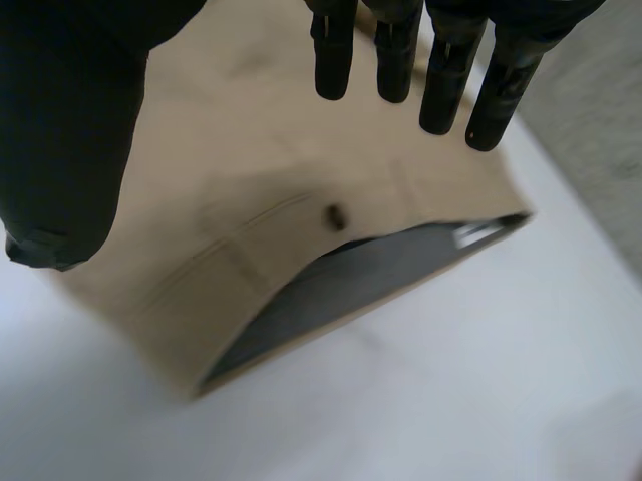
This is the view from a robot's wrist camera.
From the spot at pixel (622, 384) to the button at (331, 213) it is 365 mm.
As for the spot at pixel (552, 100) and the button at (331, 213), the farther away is the spot at pixel (552, 100).
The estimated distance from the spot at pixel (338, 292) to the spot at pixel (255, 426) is 99 mm.
